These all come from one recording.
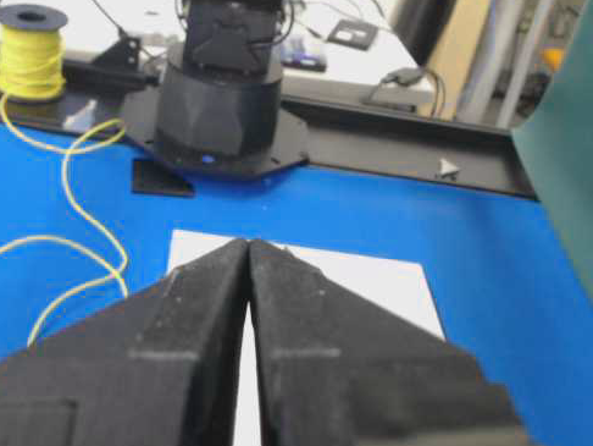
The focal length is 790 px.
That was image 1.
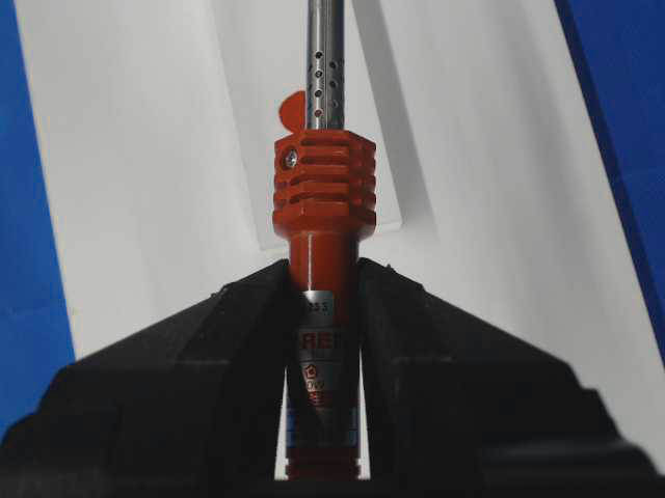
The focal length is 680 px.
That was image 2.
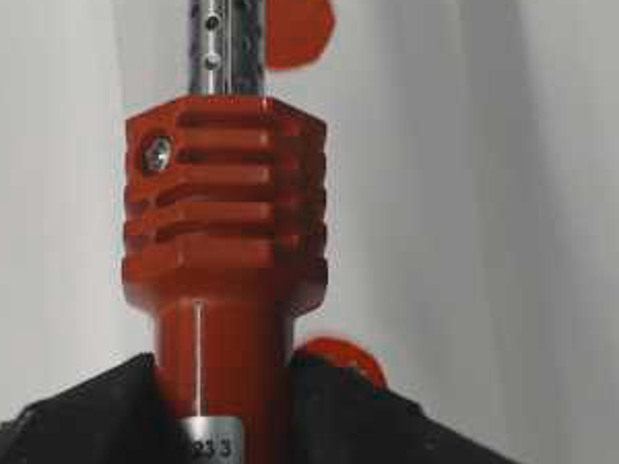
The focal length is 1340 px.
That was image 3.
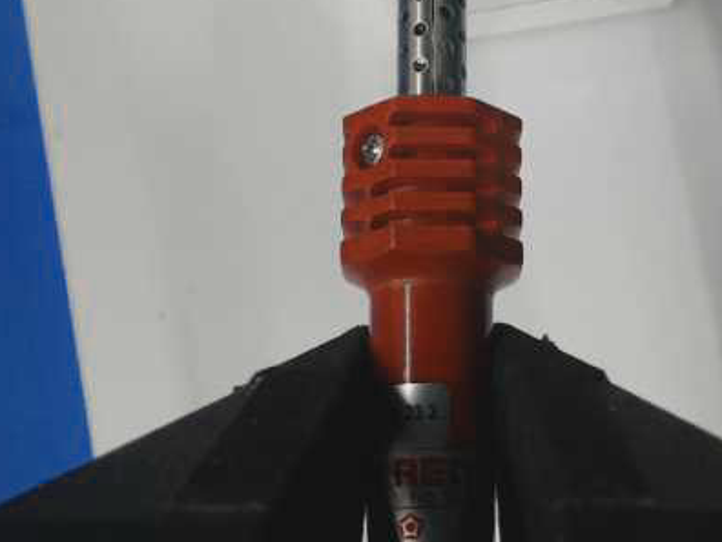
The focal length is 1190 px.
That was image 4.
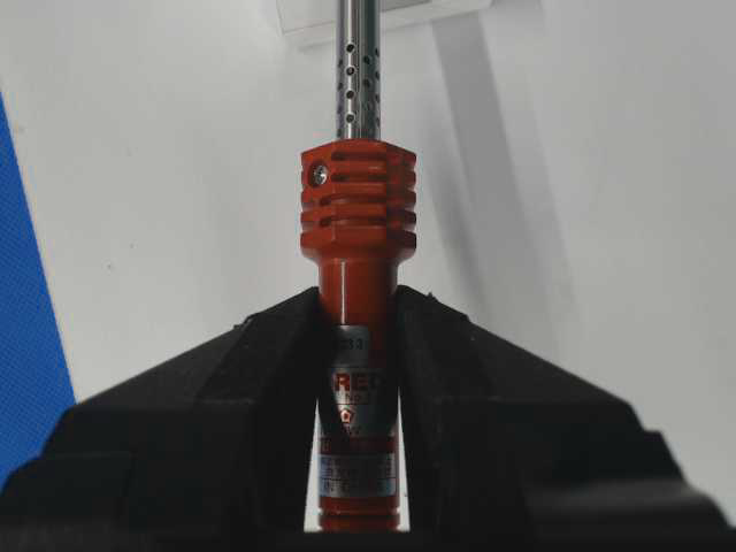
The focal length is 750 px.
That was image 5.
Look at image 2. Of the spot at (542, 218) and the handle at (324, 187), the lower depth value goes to the handle at (324, 187).
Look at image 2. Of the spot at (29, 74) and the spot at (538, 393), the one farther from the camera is the spot at (29, 74).
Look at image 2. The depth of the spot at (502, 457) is 2.6 in.
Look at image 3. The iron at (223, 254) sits 5.8 in from the camera.
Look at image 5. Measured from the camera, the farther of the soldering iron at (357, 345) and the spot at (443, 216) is the spot at (443, 216).
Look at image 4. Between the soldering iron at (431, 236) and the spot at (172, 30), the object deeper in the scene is the spot at (172, 30).
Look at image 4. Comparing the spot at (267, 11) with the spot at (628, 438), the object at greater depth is the spot at (267, 11).
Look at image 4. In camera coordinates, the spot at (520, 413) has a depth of 4.6 in.
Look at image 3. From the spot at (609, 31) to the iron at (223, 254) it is 4.6 in.
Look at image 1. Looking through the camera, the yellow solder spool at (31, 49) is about 33.0 in away.
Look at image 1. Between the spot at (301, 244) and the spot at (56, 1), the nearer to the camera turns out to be the spot at (301, 244).
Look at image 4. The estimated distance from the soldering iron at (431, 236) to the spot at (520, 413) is 1.4 in.
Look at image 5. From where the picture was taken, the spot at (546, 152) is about 8.1 in away.
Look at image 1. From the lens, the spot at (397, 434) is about 2.8 in away.
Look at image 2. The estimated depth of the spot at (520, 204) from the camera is 10.6 in.
